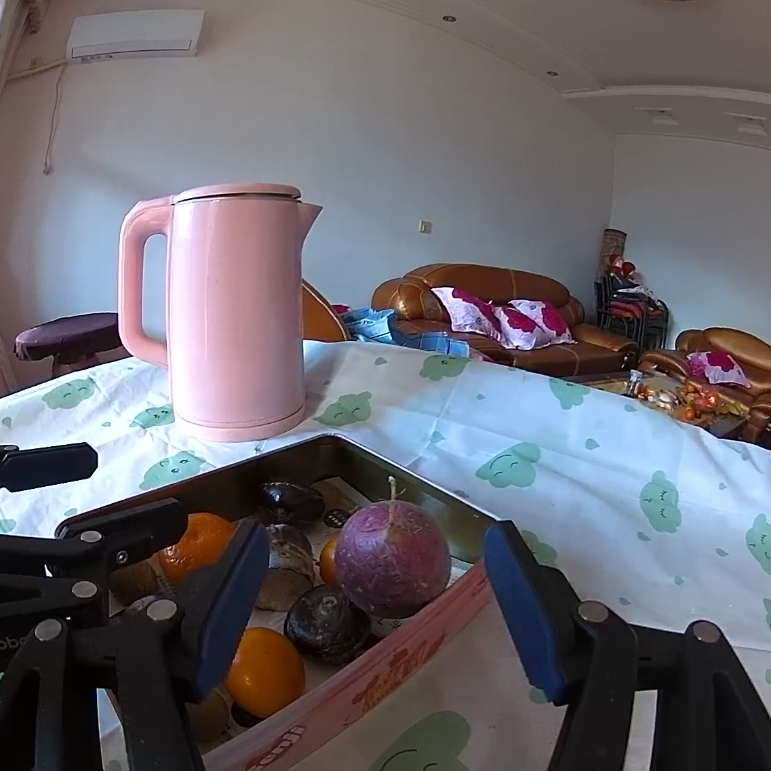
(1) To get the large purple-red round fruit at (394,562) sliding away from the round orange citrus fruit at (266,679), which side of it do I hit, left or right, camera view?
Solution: Left
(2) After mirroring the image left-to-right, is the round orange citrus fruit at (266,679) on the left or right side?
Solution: Right
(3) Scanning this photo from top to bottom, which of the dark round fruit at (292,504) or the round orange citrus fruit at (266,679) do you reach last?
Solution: The round orange citrus fruit
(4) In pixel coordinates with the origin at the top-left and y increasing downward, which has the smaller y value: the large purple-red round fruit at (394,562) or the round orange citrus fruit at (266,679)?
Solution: The large purple-red round fruit
